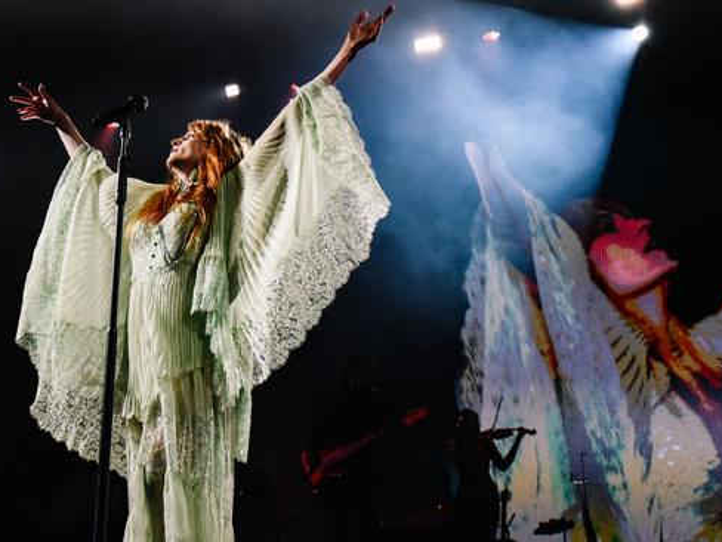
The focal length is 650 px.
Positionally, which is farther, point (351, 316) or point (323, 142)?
point (351, 316)

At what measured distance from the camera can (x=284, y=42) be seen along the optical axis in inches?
155

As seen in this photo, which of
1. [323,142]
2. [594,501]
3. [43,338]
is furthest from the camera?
[594,501]

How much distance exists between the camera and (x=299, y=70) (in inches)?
160

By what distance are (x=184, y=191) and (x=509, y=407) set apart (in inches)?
126

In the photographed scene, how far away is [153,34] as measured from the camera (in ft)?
11.8

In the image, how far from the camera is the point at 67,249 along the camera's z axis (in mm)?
1998

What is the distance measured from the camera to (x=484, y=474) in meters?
3.98

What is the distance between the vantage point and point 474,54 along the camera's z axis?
4.34 metres

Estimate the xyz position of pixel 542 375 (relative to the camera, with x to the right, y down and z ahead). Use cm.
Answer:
(124, 71, 442)

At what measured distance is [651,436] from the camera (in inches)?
155

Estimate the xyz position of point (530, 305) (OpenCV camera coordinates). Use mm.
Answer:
(1179, 242, 4501)

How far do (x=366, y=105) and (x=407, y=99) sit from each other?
28 centimetres

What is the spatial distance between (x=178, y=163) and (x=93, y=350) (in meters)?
0.62

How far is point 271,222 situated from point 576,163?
3178mm

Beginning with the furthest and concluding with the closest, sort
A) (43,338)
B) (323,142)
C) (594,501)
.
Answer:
(594,501) → (43,338) → (323,142)

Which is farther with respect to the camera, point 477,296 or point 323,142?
point 477,296

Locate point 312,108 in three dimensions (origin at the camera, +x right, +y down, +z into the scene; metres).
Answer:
(-0.13, -0.43, 1.73)

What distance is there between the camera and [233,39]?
384 centimetres

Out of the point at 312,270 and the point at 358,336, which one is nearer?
the point at 312,270

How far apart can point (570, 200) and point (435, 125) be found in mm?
1058

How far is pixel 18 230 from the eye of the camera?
11.7 ft

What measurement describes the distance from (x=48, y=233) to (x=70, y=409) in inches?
22.0
